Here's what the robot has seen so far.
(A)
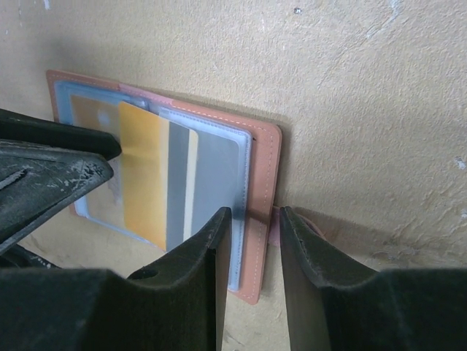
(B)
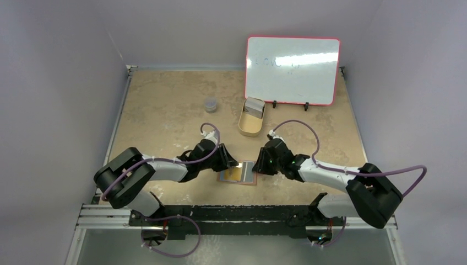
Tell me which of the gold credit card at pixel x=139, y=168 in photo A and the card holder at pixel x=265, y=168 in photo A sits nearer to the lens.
the card holder
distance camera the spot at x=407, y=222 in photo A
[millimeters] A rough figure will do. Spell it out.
one hundred twenty millimetres
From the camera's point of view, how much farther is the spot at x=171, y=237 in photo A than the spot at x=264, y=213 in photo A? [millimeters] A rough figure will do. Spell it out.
forty-seven millimetres
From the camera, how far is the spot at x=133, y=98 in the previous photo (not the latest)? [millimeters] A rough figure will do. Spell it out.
one hundred seventy-two millimetres
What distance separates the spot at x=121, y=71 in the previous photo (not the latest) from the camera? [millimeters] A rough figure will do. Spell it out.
one hundred seventy-six millimetres
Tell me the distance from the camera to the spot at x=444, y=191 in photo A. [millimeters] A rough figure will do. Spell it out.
one hundred nine millimetres
